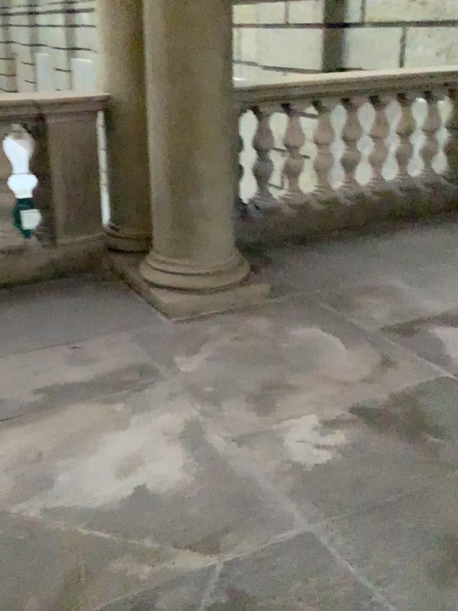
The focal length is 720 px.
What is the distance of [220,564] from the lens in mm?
1941

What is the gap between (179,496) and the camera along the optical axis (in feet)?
7.21

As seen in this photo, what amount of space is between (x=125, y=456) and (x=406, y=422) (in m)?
0.98

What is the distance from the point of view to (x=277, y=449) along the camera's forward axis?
244cm

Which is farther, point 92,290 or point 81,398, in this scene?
point 92,290

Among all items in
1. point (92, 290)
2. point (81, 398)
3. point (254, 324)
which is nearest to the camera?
point (81, 398)

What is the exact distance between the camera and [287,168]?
4596 millimetres

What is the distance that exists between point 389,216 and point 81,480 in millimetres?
3302

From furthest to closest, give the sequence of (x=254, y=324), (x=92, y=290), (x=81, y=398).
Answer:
1. (x=92, y=290)
2. (x=254, y=324)
3. (x=81, y=398)

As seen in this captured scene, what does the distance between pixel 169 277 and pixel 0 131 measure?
1172 mm

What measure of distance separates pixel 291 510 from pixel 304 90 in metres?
2.96

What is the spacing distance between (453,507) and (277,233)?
2630 millimetres

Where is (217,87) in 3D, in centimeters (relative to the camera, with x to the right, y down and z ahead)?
(-5, -100, 324)

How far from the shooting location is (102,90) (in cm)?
381

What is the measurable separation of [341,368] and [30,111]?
6.70 feet

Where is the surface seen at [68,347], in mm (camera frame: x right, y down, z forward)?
(-703, 186, 3133)

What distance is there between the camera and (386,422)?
2.59 m

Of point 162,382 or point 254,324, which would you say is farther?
point 254,324

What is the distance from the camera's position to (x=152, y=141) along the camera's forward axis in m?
3.30

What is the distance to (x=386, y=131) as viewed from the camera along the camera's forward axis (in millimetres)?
4867

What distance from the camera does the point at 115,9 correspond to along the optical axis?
358 centimetres

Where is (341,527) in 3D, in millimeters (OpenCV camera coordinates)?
(314, 617, 2080)
